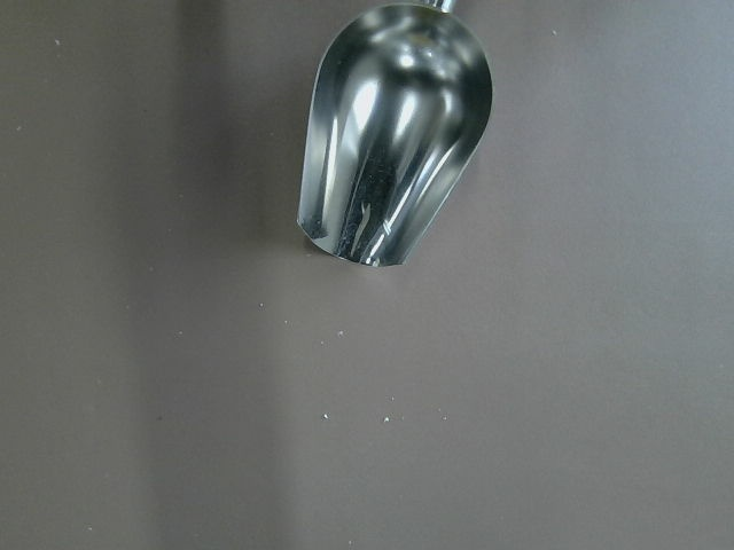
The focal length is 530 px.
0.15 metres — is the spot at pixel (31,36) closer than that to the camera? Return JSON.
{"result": false}
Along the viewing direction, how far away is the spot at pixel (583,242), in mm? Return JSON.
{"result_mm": 334}
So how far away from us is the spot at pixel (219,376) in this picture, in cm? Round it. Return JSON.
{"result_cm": 34}
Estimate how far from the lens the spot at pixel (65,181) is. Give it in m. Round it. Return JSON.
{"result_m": 0.32}
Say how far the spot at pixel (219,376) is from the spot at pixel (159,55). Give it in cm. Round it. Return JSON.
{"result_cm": 20}
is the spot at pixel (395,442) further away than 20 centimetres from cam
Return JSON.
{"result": true}
